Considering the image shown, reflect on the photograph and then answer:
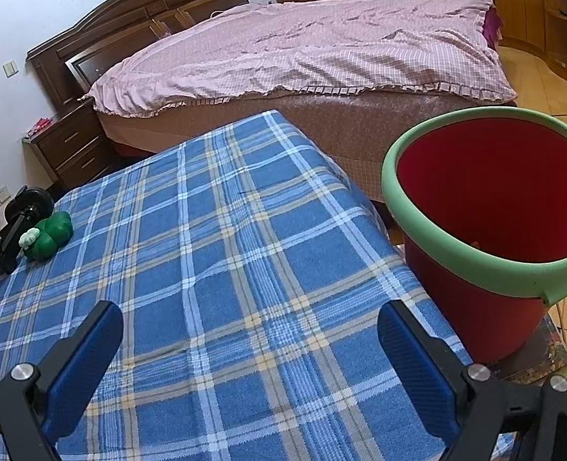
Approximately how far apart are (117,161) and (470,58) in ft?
6.156

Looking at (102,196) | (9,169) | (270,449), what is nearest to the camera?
(270,449)

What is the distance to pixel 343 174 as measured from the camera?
43.7 centimetres

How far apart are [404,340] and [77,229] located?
47.5 cm

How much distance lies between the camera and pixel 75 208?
47.2cm

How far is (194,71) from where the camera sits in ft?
3.928

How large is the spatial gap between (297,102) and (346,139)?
167mm

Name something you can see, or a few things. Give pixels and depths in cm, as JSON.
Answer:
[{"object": "blue plaid cloth", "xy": [226, 268], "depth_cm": 29.2}, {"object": "black phone mount", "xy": [14, 223], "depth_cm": 43.6}, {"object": "pink cover", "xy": [302, 59], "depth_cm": 86.9}]

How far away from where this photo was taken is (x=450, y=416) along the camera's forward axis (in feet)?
0.209

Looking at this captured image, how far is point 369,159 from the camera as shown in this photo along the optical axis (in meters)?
0.834

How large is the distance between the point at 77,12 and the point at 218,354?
2415 millimetres

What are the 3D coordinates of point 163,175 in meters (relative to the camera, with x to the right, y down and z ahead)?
(-0.177, -0.081, 0.462)

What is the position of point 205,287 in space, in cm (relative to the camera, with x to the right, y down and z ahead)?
(-6.8, 5.1, 28.3)

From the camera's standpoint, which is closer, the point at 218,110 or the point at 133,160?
the point at 218,110

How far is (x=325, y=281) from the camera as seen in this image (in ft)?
0.843

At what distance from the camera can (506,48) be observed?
6.324 feet

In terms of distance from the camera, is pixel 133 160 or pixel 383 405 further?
pixel 133 160

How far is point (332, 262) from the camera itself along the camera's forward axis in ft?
0.886
